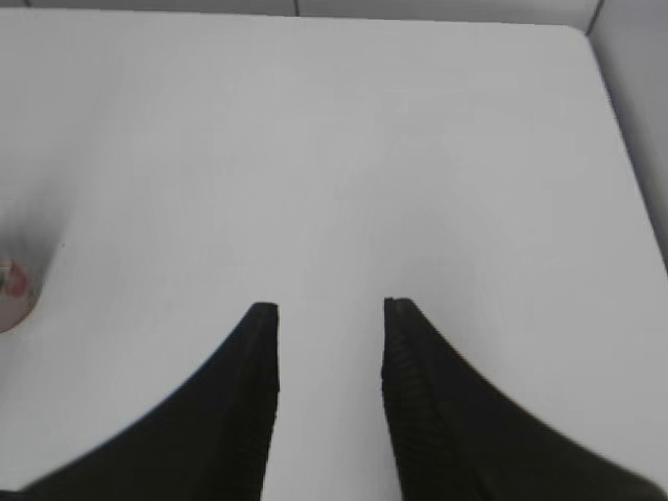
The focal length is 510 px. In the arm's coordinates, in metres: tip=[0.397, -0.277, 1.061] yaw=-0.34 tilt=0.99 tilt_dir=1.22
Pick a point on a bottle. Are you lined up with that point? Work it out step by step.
Bottle: at (13, 295)
Spot straight below the gripper: (320, 486)
Error right in the picture ≈ -0.256 m
Error up in the picture ≈ 0.148 m
Picture right, in the arm's axes = (cos(yaw), sin(yaw)) = (cos(-0.34), sin(-0.34)) = (0.943, -0.333)
Picture up, in the arm's axes = (-sin(yaw), cos(yaw)) = (0.333, 0.943)
Move = error right × picture right + error up × picture up = -0.256 × (0.943, -0.333) + 0.148 × (0.333, 0.943) = (-0.192, 0.225) m
Goal = tip + move = (0.397, -0.277) + (-0.192, 0.225) = (0.205, -0.052) m
Distance to move = √((-0.192)² + 0.225²) = 0.296 m
Lined up (within 0.02 m)? 0.296 ≥ 0.02, so no
